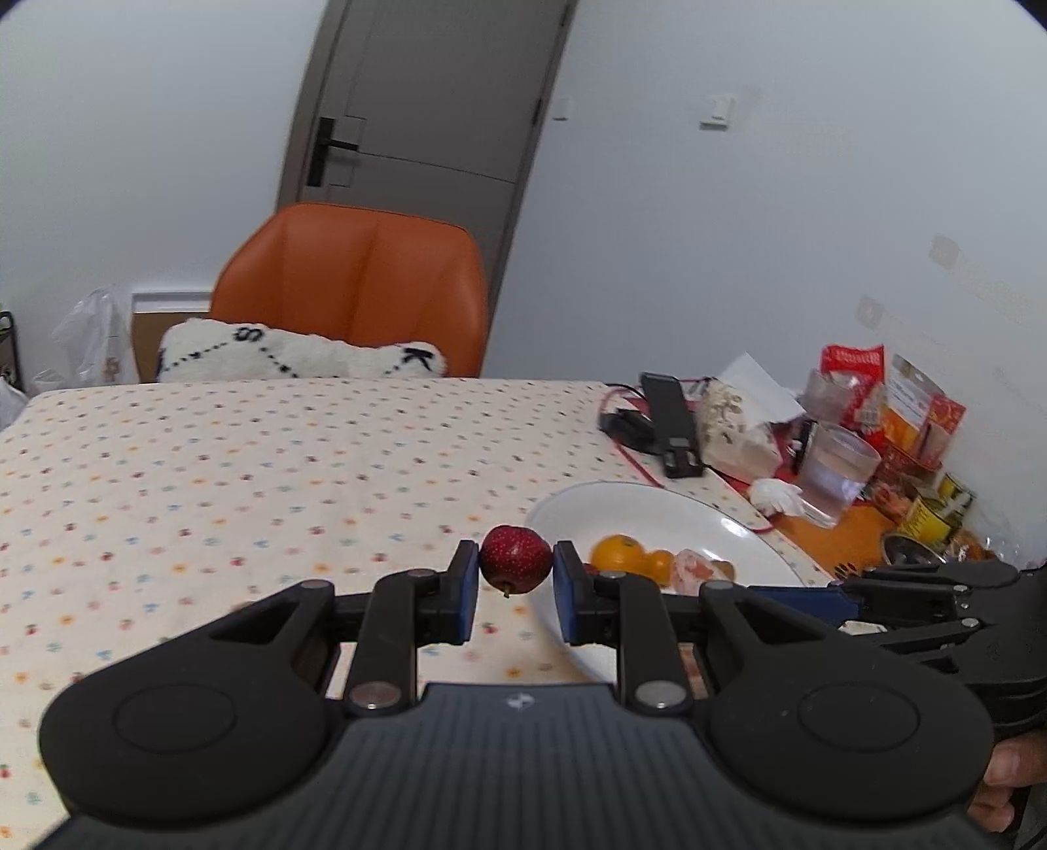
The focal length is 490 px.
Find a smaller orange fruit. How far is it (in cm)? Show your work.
Pixel: (616, 553)
Edge pixels: (591, 551), (645, 555)
Size in pixels = √((645 − 591)² + (555 − 551)²) = 54 px
True size ≈ 3.4 cm
Depth = focal length × true size ÷ size in pixels = 490 × 3.4 ÷ 54 = 30.9 cm
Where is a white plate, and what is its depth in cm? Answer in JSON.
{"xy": [580, 514], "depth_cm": 33.4}
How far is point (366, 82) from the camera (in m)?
1.232
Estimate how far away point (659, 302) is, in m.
1.208
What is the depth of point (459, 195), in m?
1.622
